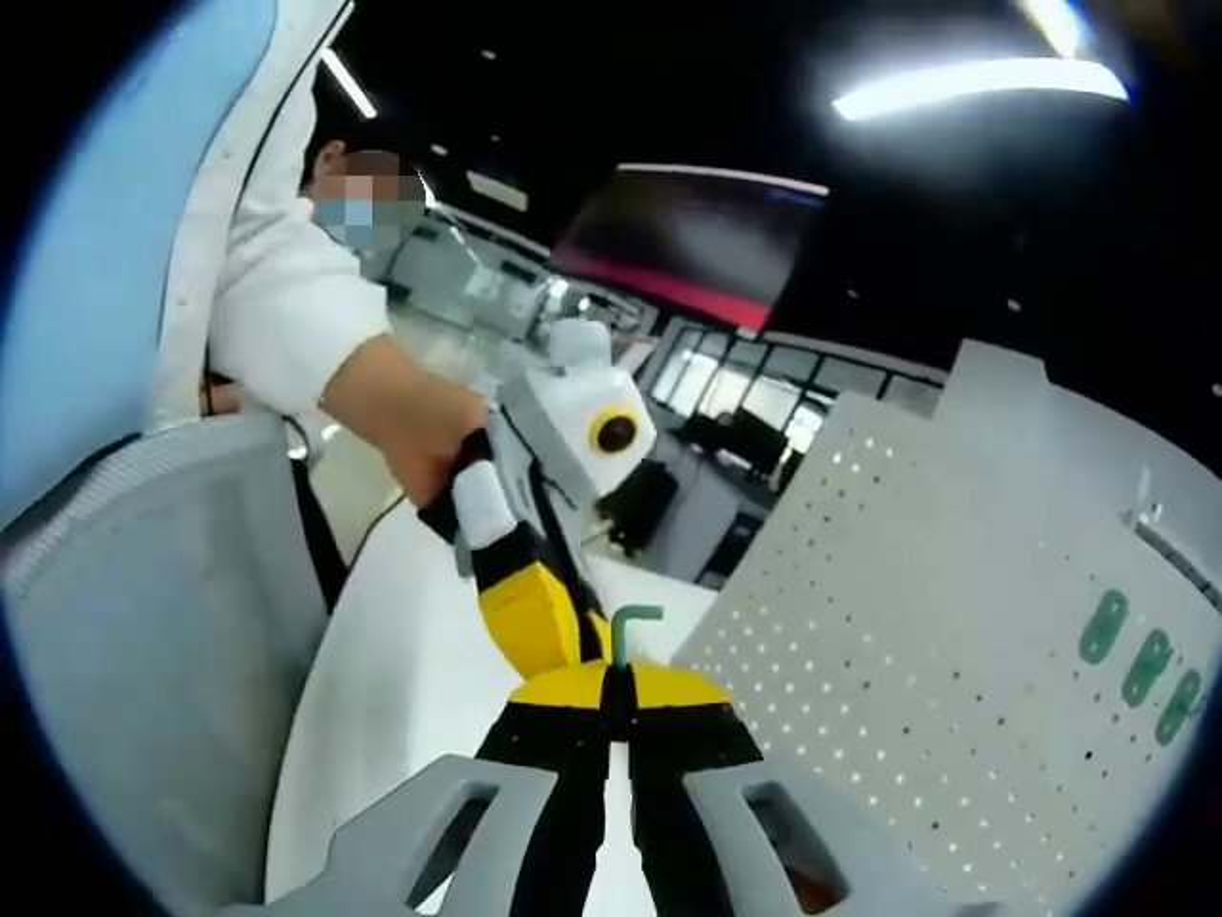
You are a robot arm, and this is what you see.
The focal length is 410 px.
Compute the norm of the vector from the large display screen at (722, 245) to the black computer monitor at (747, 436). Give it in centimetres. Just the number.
231
